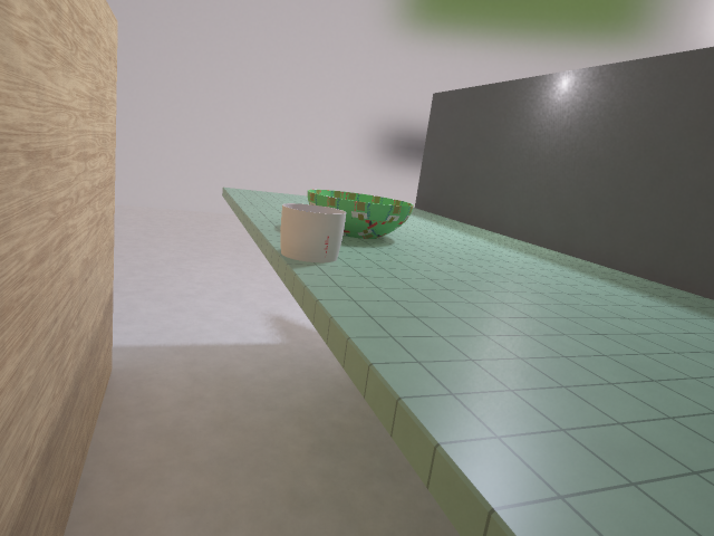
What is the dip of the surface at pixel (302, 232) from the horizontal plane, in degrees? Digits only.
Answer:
87
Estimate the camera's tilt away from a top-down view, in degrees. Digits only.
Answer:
77
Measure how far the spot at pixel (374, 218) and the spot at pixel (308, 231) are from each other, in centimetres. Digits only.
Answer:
23.1
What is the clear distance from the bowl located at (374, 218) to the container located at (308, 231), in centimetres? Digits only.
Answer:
11.9
